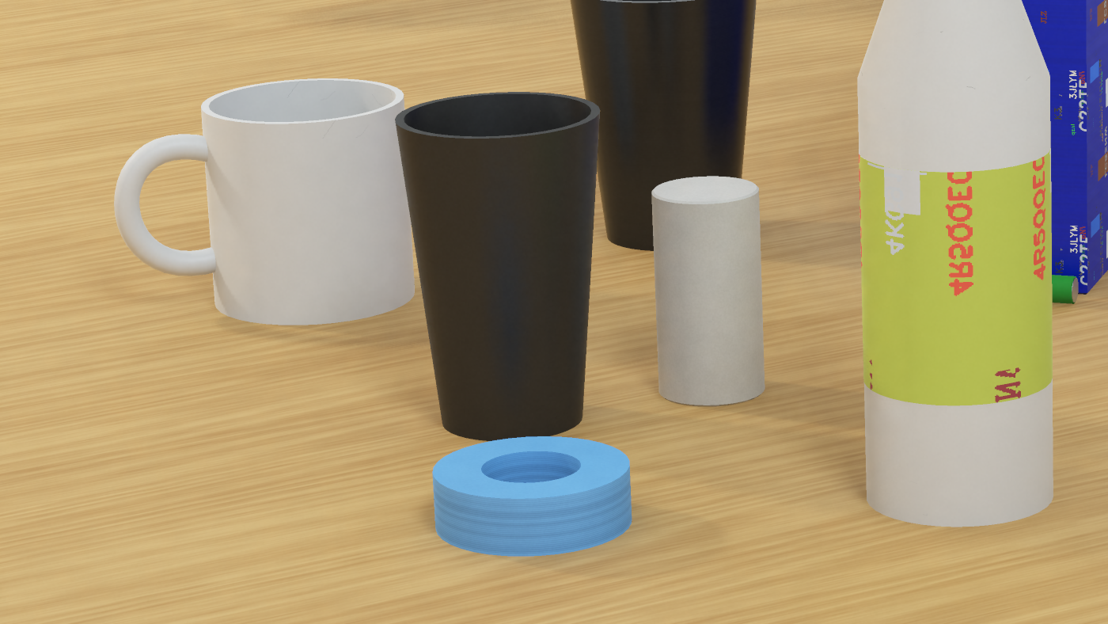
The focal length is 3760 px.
Find the depth of the cup at 504,254. (in feet) Answer in a sentence. The distance from the camera to the cup at 504,254 comes out to 4.2 feet.
Check which of the cylinder at 708,291 and point 70,45 is farther from the camera. Answer in a sentence. Looking at the cylinder at 708,291 and point 70,45, the one further back is point 70,45.
Need depth of the mug at 290,202 from the camera. (in feet) Answer in a sentence. Relative to the camera, the mug at 290,202 sits at a depth of 4.7 feet.
